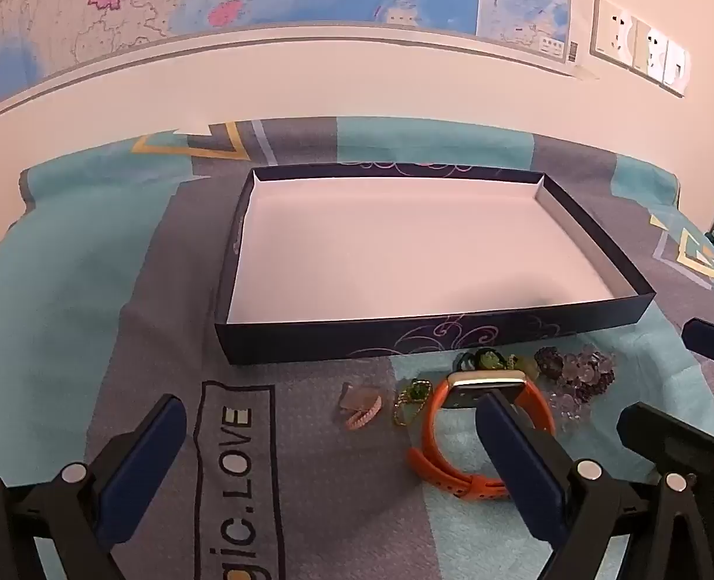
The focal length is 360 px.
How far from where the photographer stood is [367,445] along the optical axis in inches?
6.15

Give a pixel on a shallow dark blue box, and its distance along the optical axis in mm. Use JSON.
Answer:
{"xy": [386, 346], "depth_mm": 187}

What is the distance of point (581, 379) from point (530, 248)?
13.7 centimetres

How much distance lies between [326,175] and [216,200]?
0.103 metres

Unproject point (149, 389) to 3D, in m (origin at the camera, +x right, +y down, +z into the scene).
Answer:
(-0.110, 0.054, 0.165)

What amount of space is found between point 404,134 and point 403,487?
1.168 feet

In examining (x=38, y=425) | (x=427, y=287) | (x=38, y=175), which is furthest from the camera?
(x=38, y=175)

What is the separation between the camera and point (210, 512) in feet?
0.402

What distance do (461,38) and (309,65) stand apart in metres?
0.176

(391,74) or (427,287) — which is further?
(391,74)

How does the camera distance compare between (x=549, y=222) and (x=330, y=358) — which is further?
(x=549, y=222)

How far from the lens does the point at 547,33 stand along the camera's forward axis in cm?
31.6

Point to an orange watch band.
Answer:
[429, 446]

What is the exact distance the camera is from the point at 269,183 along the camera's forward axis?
0.303 metres

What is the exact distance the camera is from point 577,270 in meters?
0.263

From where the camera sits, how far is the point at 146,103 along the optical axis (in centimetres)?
32.3

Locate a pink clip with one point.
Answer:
(361, 416)

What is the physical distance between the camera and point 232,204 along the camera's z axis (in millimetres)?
301

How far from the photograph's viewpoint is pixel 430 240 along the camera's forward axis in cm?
27.3

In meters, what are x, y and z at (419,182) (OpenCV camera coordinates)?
(0.059, -0.099, 0.322)
